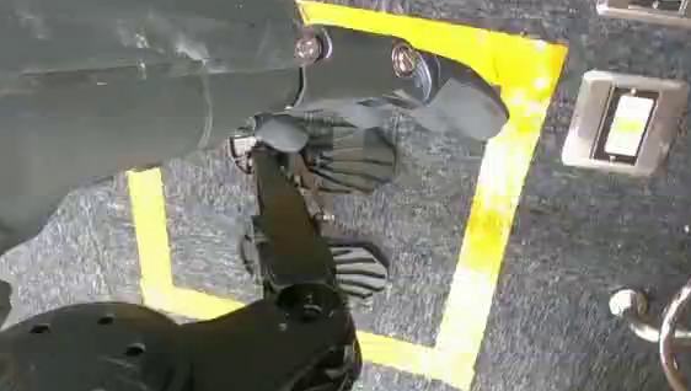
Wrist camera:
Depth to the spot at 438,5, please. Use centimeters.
66 cm
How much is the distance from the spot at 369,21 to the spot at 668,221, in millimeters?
471 mm
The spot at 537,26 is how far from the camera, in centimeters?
64 cm
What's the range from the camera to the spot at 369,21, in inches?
27 in
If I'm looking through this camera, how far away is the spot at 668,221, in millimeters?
692 mm
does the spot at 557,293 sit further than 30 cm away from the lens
yes
